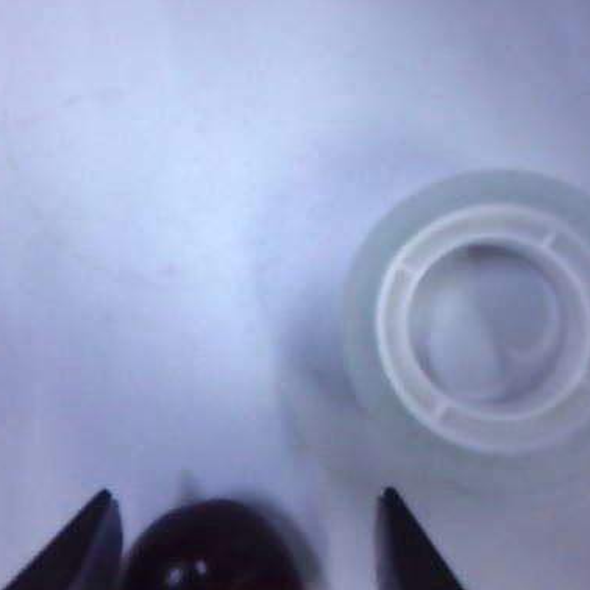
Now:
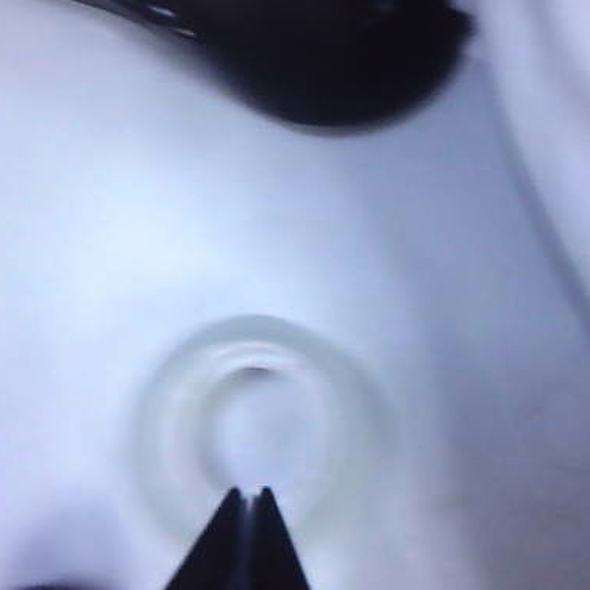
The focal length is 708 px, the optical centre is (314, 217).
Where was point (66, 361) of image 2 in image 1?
[223, 218]
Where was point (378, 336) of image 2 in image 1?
out of view
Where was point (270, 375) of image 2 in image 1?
[490, 254]
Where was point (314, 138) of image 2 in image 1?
out of view
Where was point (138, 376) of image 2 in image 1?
[315, 244]
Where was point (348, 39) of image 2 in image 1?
out of view
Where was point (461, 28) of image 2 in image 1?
out of view
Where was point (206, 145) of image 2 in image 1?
out of view
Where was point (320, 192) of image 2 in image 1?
[565, 23]
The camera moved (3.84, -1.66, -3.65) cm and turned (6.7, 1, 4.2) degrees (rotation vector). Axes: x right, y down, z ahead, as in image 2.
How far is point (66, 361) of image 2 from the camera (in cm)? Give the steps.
Match in image 1: (223, 218)
Lens distortion: small
With the camera's turn undone = (223, 218) rotated by (-6.7, -1, -4.2) degrees = (213, 308)
Disparity in x = 213 - 66 = 147 px
Pixels from centre = 213 - 314 = -101 px
Depth = (focal length * move right - pixels from centre * move ahead) / disparity = (708 * 3.84 - (-101) * (-3.65)) / 147 = (2718.72 - 368.65) / 147 = 2350.07 / 147 = 16.0 cm
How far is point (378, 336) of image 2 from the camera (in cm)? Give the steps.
Match in image 1: out of view, so can't triangulate
Depth by eye ≈ 15.7 cm
